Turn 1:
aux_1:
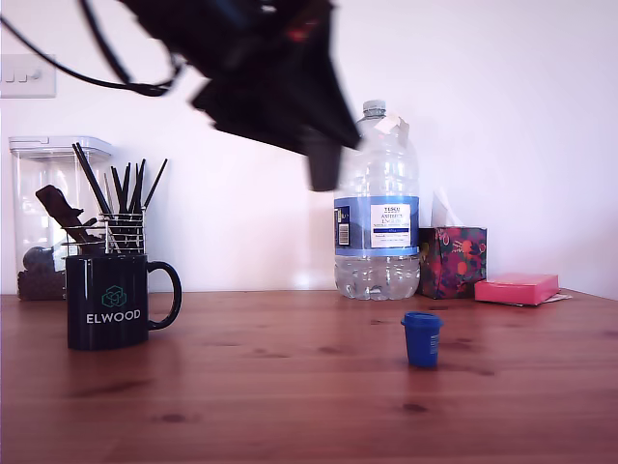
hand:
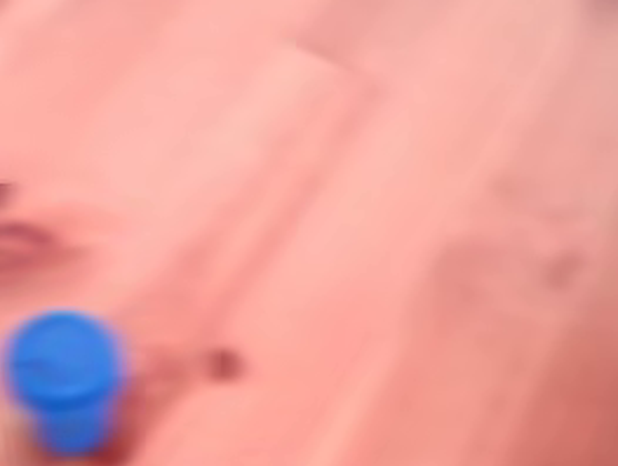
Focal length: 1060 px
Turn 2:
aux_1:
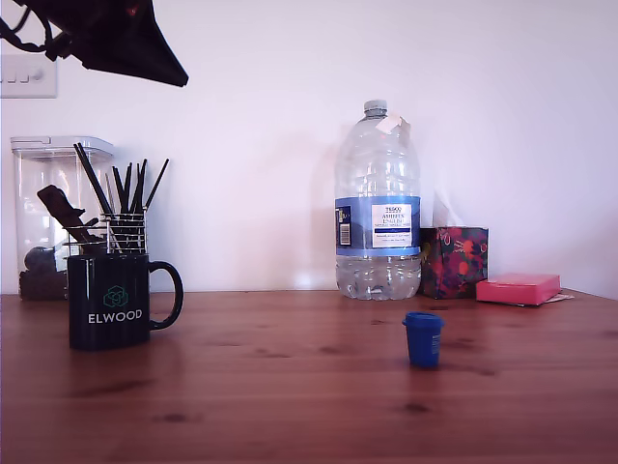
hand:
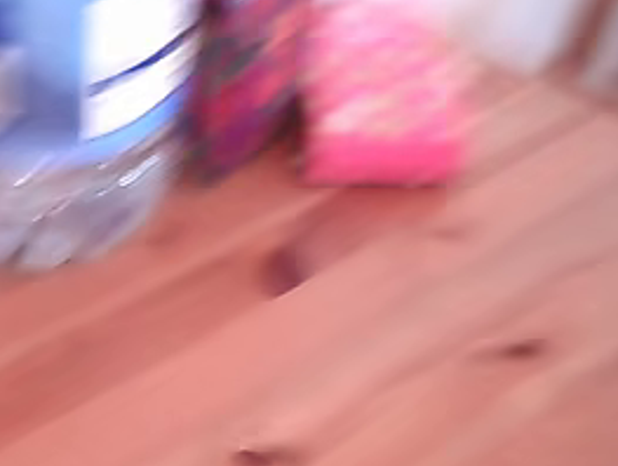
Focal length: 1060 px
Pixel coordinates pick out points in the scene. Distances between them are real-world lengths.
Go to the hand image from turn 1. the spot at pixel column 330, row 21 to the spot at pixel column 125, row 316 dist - 16.9 cm
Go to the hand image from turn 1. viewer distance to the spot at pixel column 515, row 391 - 35.9 cm
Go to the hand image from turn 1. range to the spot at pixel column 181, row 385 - 34.2 cm
